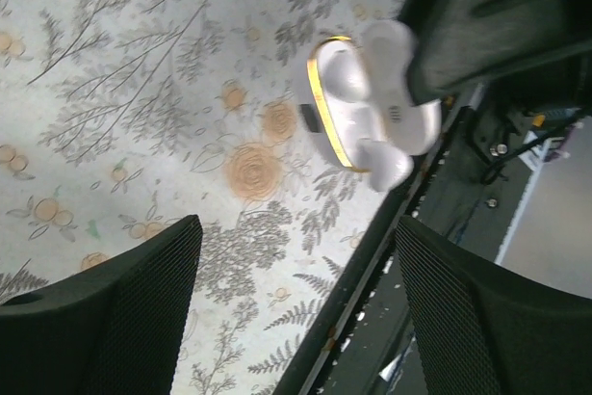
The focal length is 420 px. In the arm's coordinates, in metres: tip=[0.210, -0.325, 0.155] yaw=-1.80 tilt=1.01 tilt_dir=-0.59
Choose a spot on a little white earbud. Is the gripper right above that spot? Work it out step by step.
Little white earbud: at (343, 76)
Where the gripper would land: (196, 204)
Offset right in the picture ~ 0.012 m
Offset up in the picture ~ 0.052 m
Picture right, in the arm's axes = (cos(yaw), sin(yaw)) = (cos(-1.80), sin(-1.80)) = (-0.227, -0.974)
Picture up, in the arm's axes = (-sin(yaw), cos(yaw)) = (0.974, -0.227)
Move = offset right * picture right + offset up * picture up = 0.012 * (-0.227, -0.974) + 0.052 * (0.974, -0.227) = (0.048, -0.023) m
New position = tip + move = (0.210, -0.325) + (0.048, -0.023) = (0.258, -0.348) m
Distance to move = sqrt(0.048**2 + (-0.023)**2) = 0.053 m
Lined up (within 0.02 m)? 0.053 >= 0.02, so no
